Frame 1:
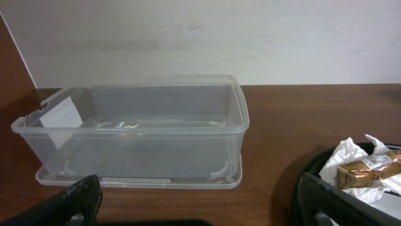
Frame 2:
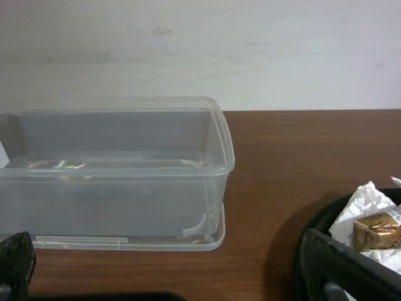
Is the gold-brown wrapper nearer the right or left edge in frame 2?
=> Right
